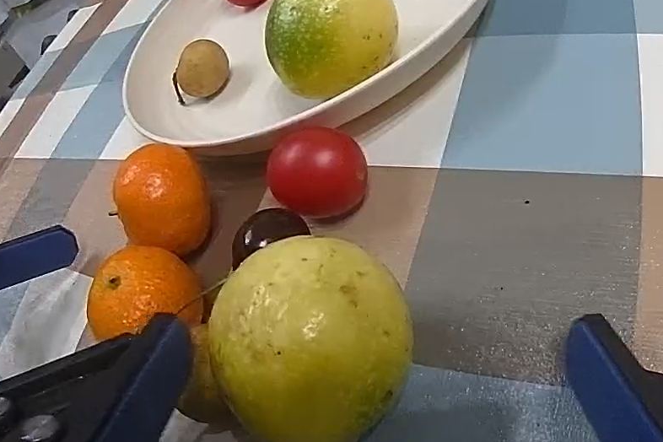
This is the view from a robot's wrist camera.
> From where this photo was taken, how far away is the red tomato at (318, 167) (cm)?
I'd say 15.3 centimetres.
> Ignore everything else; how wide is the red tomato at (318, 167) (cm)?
I'd say 3.1 centimetres.
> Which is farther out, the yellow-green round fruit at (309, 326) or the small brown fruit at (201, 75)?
The small brown fruit, it's more distant.
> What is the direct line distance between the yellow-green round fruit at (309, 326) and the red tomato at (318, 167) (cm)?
Close to 6.4 centimetres.
